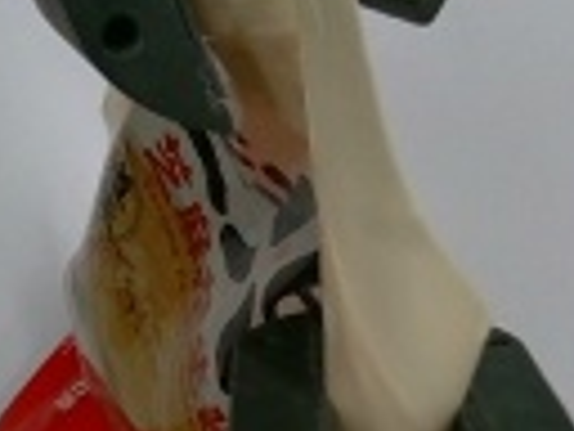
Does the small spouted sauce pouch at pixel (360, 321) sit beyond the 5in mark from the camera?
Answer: No.
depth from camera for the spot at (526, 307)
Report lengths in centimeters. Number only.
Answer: 29.8
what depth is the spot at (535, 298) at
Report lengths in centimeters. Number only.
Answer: 30.0
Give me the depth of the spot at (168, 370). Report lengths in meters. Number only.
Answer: 0.160
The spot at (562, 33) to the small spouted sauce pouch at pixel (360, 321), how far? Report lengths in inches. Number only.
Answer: 10.8
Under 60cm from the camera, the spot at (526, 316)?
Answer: Yes.
